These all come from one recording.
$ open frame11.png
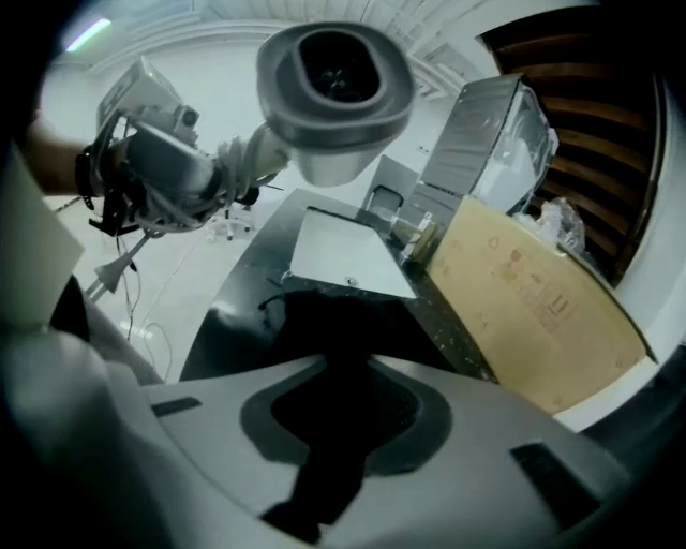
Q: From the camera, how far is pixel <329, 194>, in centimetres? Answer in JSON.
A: {"answer_cm": 227.4}
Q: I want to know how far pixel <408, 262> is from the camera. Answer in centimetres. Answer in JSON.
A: {"answer_cm": 53.2}
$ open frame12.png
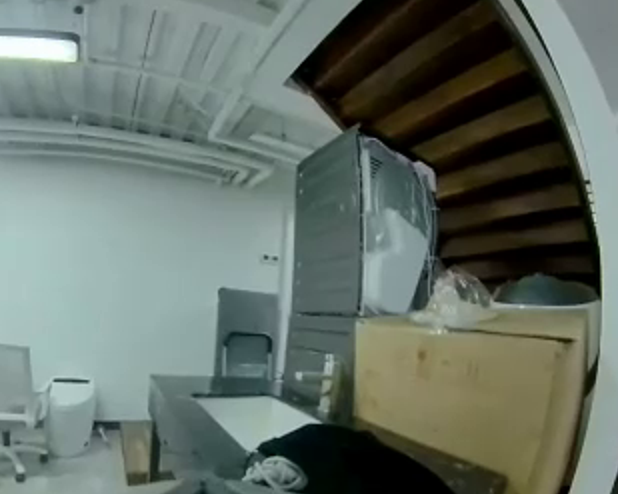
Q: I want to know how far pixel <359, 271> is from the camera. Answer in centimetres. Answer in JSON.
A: {"answer_cm": 129.7}
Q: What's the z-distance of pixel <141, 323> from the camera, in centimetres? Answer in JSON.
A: {"answer_cm": 230.3}
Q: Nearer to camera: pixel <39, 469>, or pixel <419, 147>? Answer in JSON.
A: {"answer": "pixel <39, 469>"}
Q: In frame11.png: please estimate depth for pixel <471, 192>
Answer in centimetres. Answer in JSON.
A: {"answer_cm": 62.4}
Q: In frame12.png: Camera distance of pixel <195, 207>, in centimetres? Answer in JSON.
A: {"answer_cm": 295.1}
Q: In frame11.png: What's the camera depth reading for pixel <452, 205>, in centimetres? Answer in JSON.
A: {"answer_cm": 71.5}
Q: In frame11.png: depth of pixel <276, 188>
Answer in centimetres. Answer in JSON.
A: {"answer_cm": 201.5}
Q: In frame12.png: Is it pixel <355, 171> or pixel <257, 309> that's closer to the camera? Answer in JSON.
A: {"answer": "pixel <355, 171>"}
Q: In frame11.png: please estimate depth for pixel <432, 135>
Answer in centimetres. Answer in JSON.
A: {"answer_cm": 193.6}
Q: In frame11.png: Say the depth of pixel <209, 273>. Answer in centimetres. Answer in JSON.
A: {"answer_cm": 114.0}
